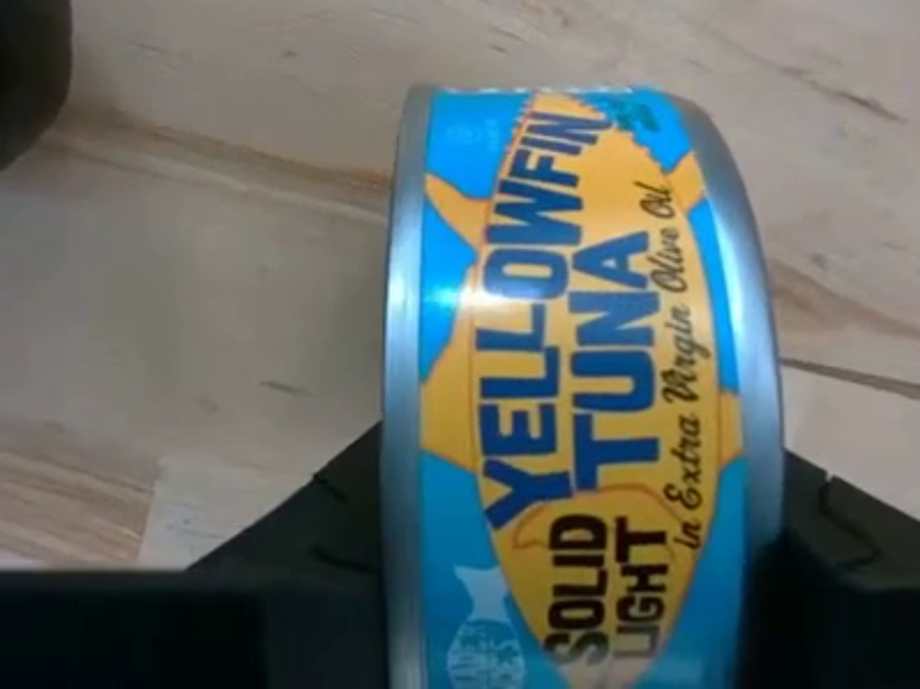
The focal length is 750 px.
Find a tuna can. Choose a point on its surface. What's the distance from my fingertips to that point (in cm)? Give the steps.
Where the fingertips would meet: at (550, 411), depth ~ 11.0 cm
Tuna can: at (584, 409), depth ~ 6.5 cm
Forward = object depth - fingertip depth = 6.5 - 11.0 = -4.5 cm
Right of the fingertips ~ -0.1 cm
Down from the fingertips ~ -0.8 cm
Straight-line distance = sqrt(forward**2 + right**2 + down**2) = sqrt((-4.5)**2 + (-0.1)**2 + (-0.8)**2) = 4.6 cm
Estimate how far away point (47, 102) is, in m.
0.11
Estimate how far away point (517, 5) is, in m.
0.13
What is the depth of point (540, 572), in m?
0.07
